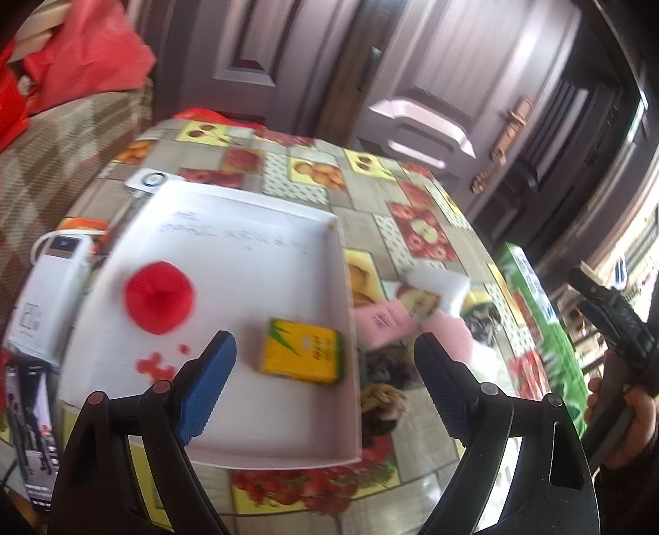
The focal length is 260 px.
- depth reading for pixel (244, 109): 0.724 metres
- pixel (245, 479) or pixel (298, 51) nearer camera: pixel (245, 479)
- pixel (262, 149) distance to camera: 0.500 metres
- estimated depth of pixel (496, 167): 0.906 metres
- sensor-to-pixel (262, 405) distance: 0.199 metres
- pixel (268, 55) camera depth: 0.592 metres
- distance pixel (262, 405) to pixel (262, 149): 0.488 metres
